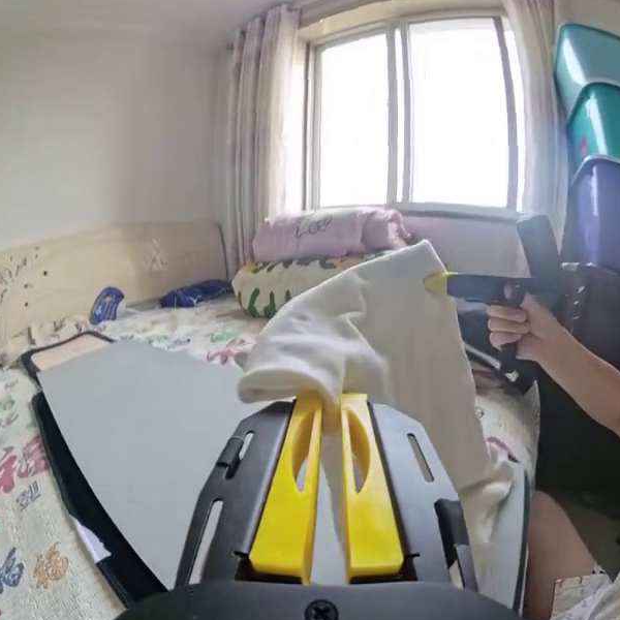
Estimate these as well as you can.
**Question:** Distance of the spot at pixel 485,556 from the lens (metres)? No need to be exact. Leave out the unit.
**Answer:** 0.22

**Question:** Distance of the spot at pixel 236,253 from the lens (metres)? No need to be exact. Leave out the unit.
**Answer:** 2.57

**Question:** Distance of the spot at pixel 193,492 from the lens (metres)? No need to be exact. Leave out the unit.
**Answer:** 0.37

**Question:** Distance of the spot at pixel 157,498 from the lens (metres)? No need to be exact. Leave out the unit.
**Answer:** 0.35

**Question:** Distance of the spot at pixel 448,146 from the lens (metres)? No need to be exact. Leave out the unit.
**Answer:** 1.70

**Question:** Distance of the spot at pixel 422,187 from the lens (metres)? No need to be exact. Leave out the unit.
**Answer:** 1.87

